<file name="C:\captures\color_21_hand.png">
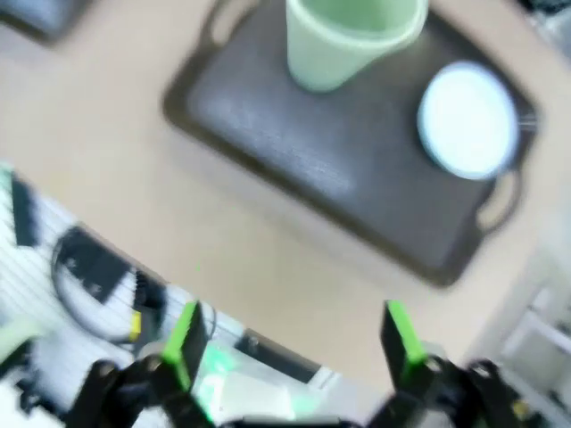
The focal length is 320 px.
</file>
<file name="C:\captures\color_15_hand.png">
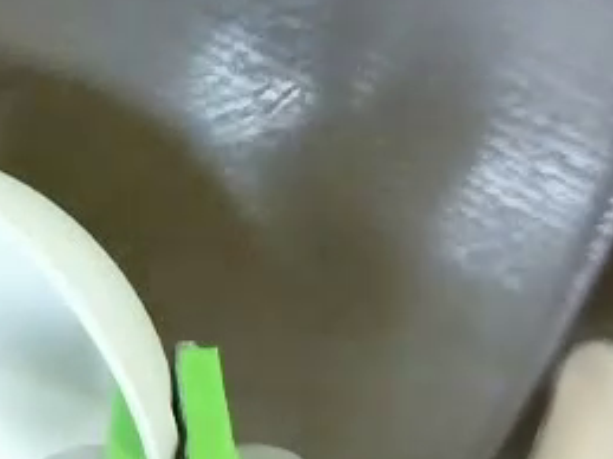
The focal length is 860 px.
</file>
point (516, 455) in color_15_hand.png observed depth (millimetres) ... 216
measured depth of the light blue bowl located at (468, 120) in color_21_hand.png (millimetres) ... 288
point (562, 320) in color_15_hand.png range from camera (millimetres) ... 204
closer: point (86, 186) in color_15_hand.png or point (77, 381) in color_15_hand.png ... point (77, 381) in color_15_hand.png
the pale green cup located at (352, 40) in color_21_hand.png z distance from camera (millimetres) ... 166
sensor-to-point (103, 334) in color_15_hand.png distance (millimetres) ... 119
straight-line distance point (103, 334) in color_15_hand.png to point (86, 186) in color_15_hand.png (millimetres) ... 89
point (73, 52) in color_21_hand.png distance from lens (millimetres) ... 297
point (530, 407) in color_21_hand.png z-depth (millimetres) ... 1302
